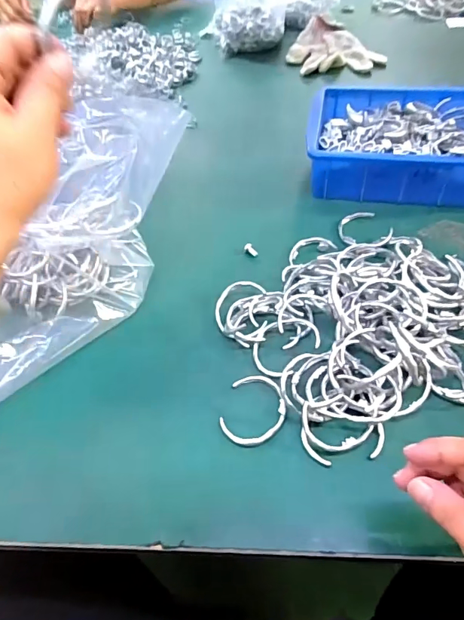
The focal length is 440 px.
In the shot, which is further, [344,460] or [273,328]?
[273,328]

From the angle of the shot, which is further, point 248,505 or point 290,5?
point 290,5

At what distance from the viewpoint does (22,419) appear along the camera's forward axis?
40.4 centimetres

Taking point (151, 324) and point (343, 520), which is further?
point (151, 324)

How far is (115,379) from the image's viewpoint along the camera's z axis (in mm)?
435

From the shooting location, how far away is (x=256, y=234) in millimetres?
550

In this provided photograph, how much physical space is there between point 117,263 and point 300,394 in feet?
0.840

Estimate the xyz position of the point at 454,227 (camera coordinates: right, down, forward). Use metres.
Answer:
(0.268, -0.099, 0.533)

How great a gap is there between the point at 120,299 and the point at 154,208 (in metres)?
0.164

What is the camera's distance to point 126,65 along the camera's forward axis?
824mm

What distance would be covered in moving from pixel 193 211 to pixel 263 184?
10.7cm

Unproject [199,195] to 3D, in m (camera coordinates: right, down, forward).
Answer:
(-0.044, -0.157, 0.608)

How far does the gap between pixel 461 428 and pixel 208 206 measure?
0.394 m

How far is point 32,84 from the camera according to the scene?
0.235m

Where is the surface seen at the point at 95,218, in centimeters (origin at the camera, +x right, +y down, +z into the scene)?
(-15.0, -10.0, 48.6)

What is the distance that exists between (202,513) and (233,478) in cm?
3.6

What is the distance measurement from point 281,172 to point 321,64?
12.13 inches

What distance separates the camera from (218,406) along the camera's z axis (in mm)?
405

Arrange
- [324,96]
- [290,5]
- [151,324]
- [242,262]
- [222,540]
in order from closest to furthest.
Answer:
[222,540]
[151,324]
[242,262]
[324,96]
[290,5]

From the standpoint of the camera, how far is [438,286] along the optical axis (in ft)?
1.498

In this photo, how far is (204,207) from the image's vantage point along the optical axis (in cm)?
59.2

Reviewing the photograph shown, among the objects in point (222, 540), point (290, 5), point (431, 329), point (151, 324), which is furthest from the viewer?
point (290, 5)

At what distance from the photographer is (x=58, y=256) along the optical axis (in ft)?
1.556
